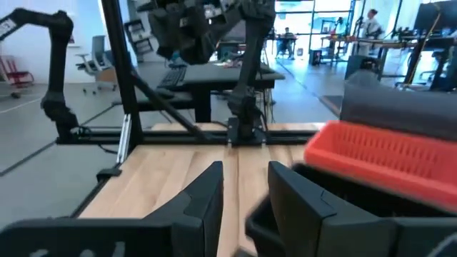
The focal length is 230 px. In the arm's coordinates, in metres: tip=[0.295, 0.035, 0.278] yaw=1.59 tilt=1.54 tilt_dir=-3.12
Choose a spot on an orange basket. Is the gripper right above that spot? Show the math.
Orange basket: at (403, 163)
Going straight down, the gripper lands: below the picture
Gap right in the picture: about 0.232 m
Gap up in the picture: about 0.184 m
Picture right, in the arm's axes = (cos(yaw), sin(yaw)) = (cos(1.59), sin(1.59)) = (-0.019, 1.000)
Picture up, in the arm's axes = (-sin(yaw), cos(yaw)) = (-1.000, -0.019)
Move = gap right * picture right + gap up * picture up = 0.232 * (-0.019, 1.000) + 0.184 * (-1.000, -0.019) = (-0.188, 0.229) m
New position = tip + move = (0.295, 0.035) + (-0.188, 0.229) = (0.107, 0.264) m
Distance to move = sqrt((-0.188)^2 + 0.229^2) = 0.296 m
Lined up (within 0.02 m)? 0.296 >= 0.02, so no
